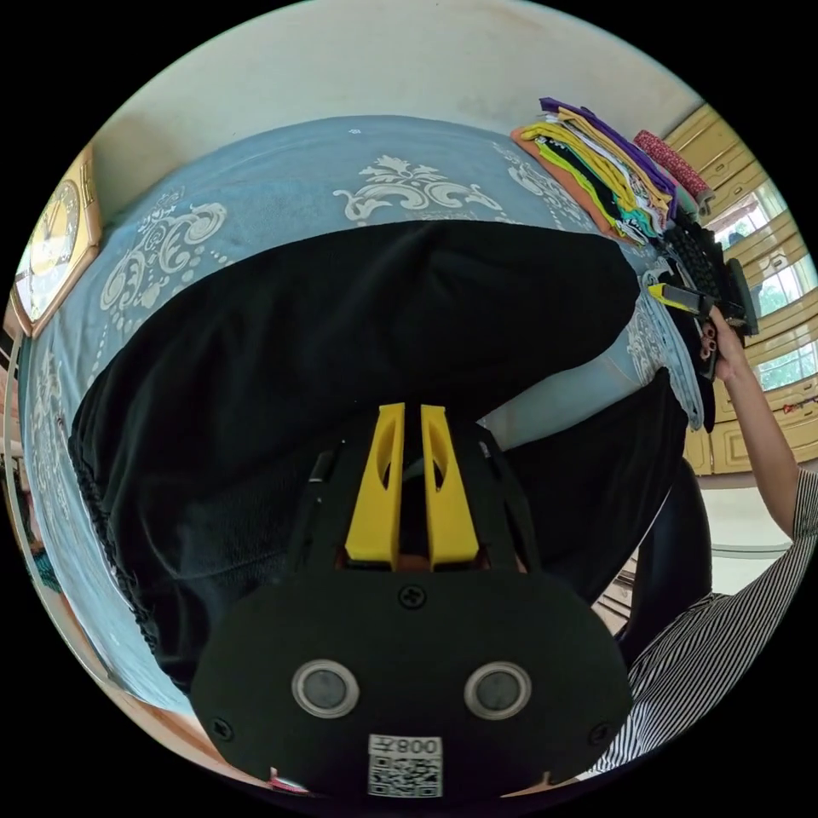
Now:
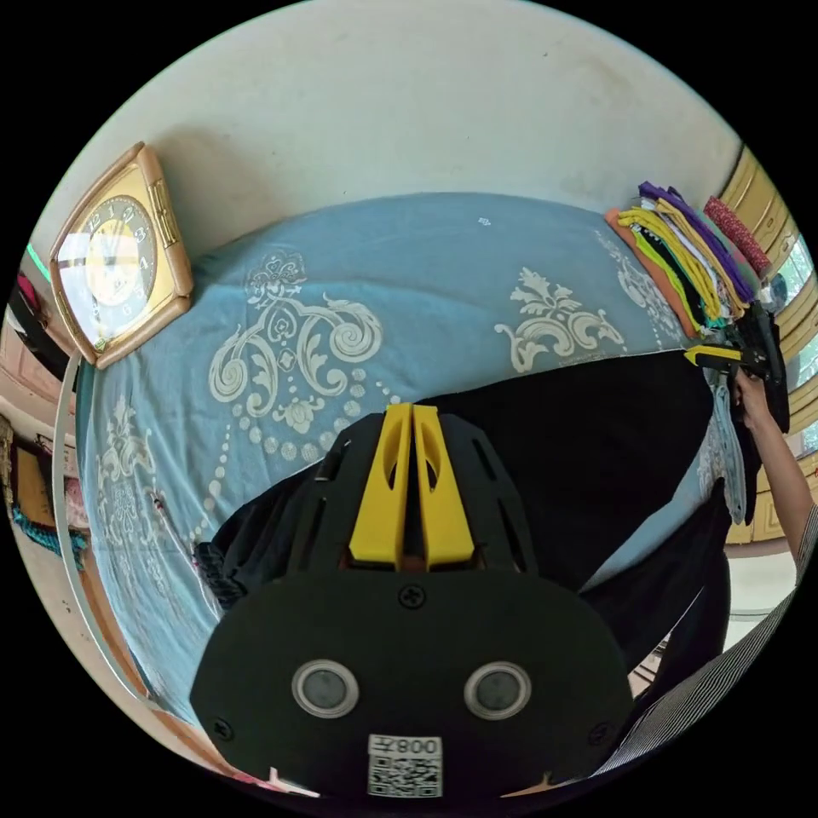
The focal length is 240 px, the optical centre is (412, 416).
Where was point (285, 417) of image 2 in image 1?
[141, 300]
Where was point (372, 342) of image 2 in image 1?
[216, 225]
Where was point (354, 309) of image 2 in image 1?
[210, 208]
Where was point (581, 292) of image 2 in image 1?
[450, 171]
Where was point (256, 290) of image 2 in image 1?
[145, 221]
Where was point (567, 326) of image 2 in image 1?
[423, 190]
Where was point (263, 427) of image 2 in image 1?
[126, 314]
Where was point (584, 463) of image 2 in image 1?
[430, 290]
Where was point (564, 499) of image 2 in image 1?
[400, 325]
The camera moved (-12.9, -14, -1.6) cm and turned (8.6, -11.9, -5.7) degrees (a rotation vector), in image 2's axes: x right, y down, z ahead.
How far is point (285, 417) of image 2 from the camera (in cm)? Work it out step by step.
In image 1: (141, 300)
Lens distortion: too large to triangulate
Estimated depth ≈ 24.4 cm
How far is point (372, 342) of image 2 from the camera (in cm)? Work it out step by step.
In image 1: (216, 225)
Lens distortion: too large to triangulate
Estimated depth ≈ 27.1 cm
